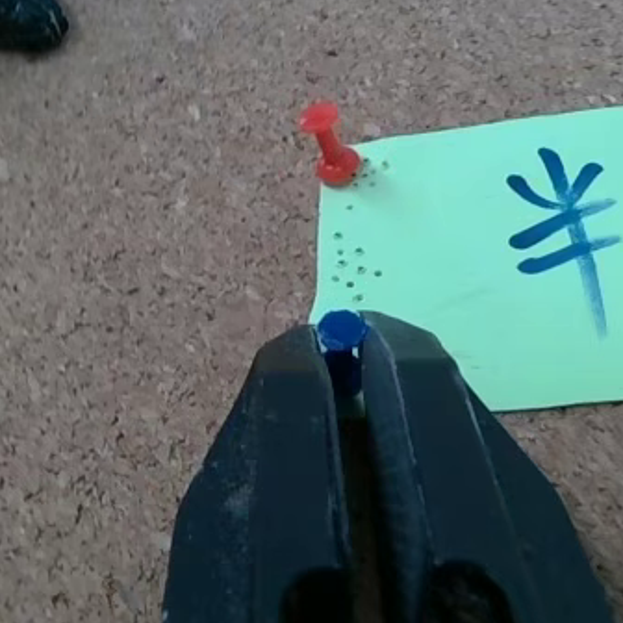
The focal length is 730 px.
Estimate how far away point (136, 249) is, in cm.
12.8
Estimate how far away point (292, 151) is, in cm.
13.4
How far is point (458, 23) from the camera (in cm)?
14.4
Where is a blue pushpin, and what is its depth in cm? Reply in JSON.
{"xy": [342, 332], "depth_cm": 9.4}
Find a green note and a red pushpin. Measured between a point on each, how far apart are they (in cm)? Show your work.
Green note: pixel (573, 256), depth: about 11.0 cm
Red pushpin: pixel (330, 145), depth: about 12.2 cm
Gap in the image plane: about 4.0 cm
Depth gap = 12.2 - 11.0 = 1.2 cm
Straight-line distance = sqrt(gap in the image plane^2 + depth gap^2) = sqrt(4.0^2 + 1.2^2) = 4.2 cm
